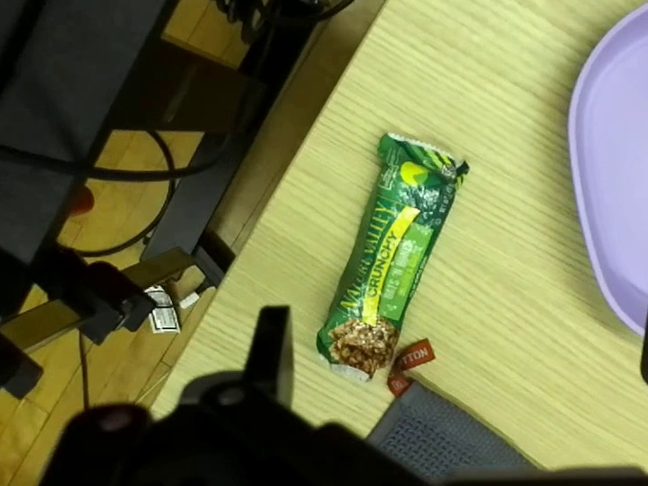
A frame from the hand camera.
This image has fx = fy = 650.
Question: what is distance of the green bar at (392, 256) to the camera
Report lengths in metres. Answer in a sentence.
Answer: Relative to the camera, the green bar at (392, 256) sits at a depth of 0.339 m.

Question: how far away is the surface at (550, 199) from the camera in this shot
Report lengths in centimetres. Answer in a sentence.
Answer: In camera coordinates, the surface at (550, 199) has a depth of 35.3 cm.

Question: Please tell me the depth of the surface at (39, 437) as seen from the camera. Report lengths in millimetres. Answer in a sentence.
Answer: The estimated depth of the surface at (39, 437) from the camera is 1252 mm.

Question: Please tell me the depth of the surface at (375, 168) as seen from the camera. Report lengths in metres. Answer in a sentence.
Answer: The distance between the lens and the surface at (375, 168) is 0.359 m.

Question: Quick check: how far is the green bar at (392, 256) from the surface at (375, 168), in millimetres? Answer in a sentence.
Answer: The Euclidean distance from the green bar at (392, 256) to the surface at (375, 168) measures 53 mm.

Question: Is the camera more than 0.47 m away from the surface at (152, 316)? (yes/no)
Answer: yes

